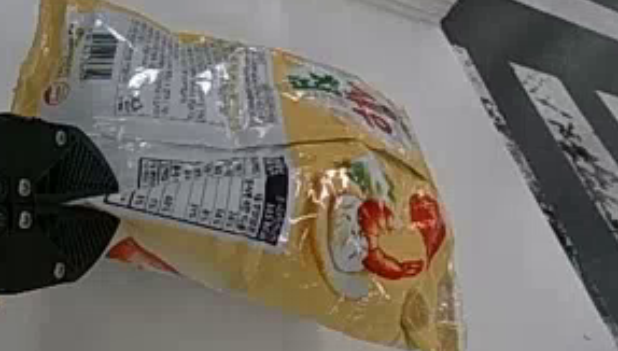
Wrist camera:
Estimate depth: pixel (535,89). Report lengths in m. Leave out the unit.
Answer:
2.67
Estimate depth: pixel (522,95). Report lengths in m. Leave out the unit.
Answer:
2.55
Estimate depth: pixel (104,265). Report lengths in m. Leave out the unit.
Answer:
0.25
Estimate depth: pixel (13,80). Report lengths in m. Leave out the unit.
Answer:
0.30
Estimate depth: pixel (580,1). Report lengths in m. Leave out the unit.
Answer:
4.22
Estimate depth: pixel (524,69). Report lengths in m. Leave out the unit.
Answer:
2.77
Find the distance between pixel (591,95) and the camera. Report lengths in m. Leave out the unit.
Answer:
2.98
how far is pixel (580,1) from pixel (524,69) in real life
Report lengths in m. Leave out the unit.
Answer:
2.00
